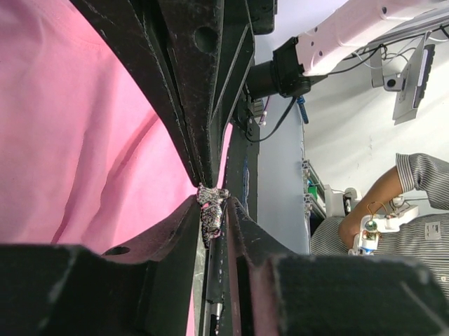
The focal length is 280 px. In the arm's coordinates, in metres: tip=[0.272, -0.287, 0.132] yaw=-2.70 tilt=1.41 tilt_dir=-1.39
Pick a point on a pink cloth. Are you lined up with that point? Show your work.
Pink cloth: at (92, 173)
Spot straight below the gripper: (85, 221)
Error right in the picture ≈ -0.002 m
Error up in the picture ≈ 0.038 m
Picture right, in the arm's axes = (cos(yaw), sin(yaw)) = (cos(-2.70), sin(-2.70)) = (-0.904, -0.427)
Picture up, in the arm's axes = (-sin(yaw), cos(yaw)) = (0.427, -0.904)
Move = error right × picture right + error up × picture up = -0.002 × (-0.904, -0.427) + 0.038 × (0.427, -0.904) = (0.018, -0.033) m
Target = tip + move = (0.272, -0.287) + (0.018, -0.033) = (0.290, -0.320) m
Distance to move = √(0.018² + (-0.033)²) = 0.038 m
Lined up (within 0.02 m)? 0.038 ≥ 0.02, so no
